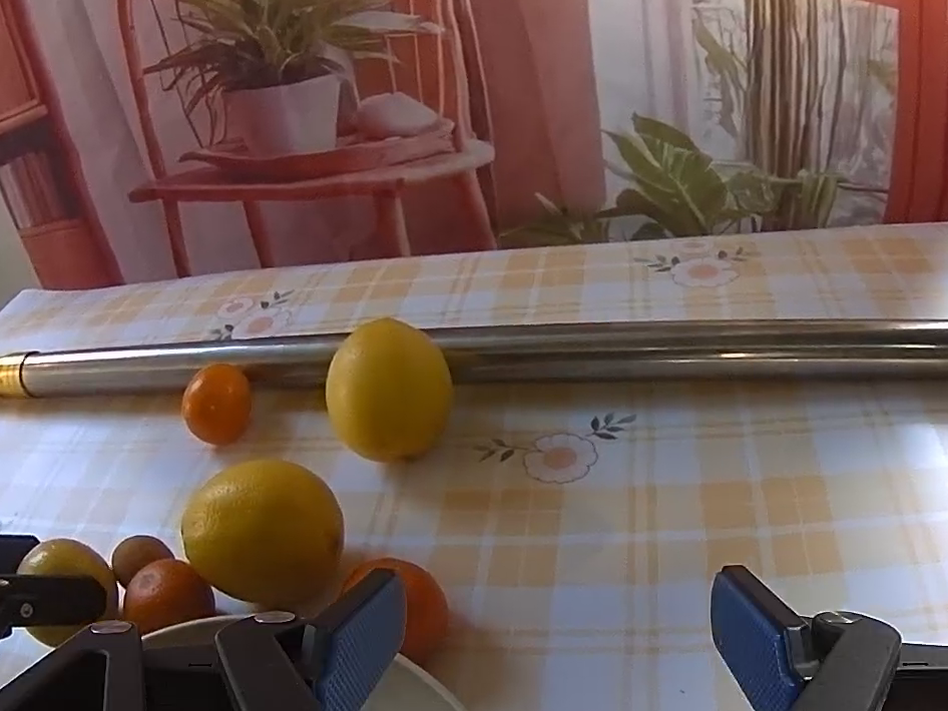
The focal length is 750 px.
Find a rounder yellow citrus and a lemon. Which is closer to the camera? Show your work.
Rounder yellow citrus: at (67, 557), depth: about 24.2 cm
Lemon: at (390, 390), depth: about 29.5 cm
Comparison: 24.2 < 29.5
Closer: rounder yellow citrus
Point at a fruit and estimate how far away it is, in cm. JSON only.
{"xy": [262, 530], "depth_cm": 24.1}
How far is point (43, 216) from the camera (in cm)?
82.5
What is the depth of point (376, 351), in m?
0.30
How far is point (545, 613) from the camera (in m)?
0.26
